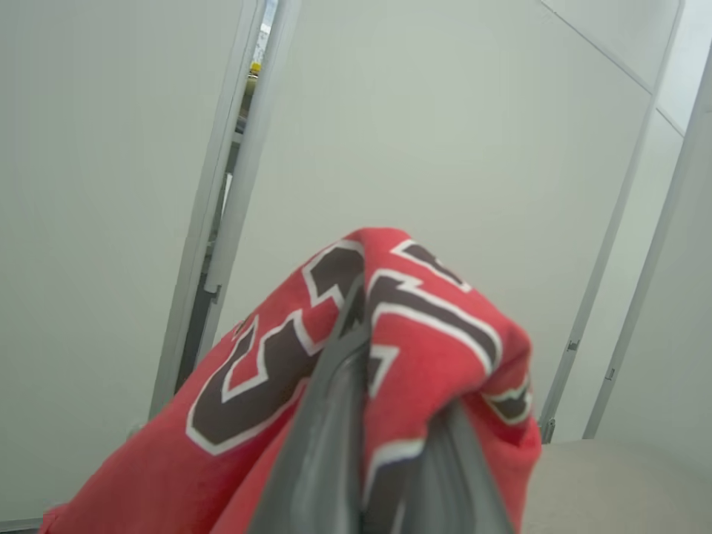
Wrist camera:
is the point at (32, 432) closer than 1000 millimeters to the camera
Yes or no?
Yes
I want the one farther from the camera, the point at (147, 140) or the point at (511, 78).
The point at (511, 78)
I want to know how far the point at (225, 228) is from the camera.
609 millimeters
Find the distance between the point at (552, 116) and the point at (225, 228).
798 millimeters
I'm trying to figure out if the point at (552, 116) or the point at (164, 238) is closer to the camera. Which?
The point at (164, 238)
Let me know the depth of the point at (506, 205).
854 millimeters
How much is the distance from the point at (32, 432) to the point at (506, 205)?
987 millimeters
